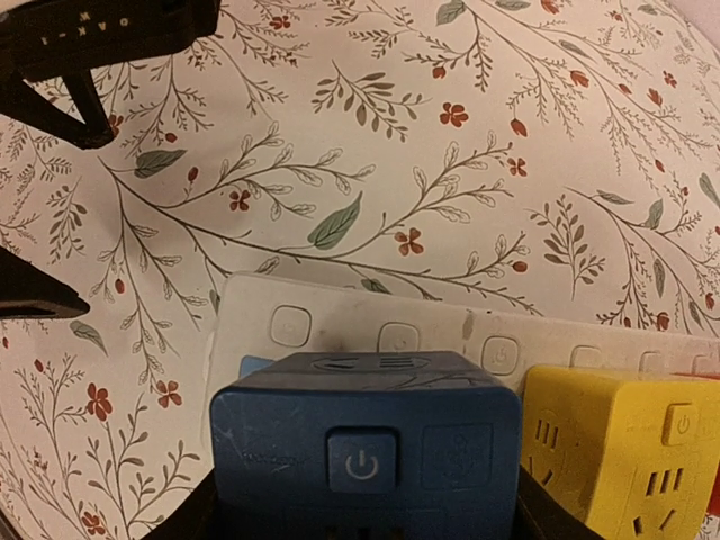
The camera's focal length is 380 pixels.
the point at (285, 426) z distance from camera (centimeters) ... 6.5
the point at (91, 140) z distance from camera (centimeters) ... 15.6
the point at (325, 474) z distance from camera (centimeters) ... 6.3
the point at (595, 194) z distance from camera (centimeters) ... 19.2
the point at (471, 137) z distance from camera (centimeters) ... 19.6
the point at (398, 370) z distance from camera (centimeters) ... 8.9
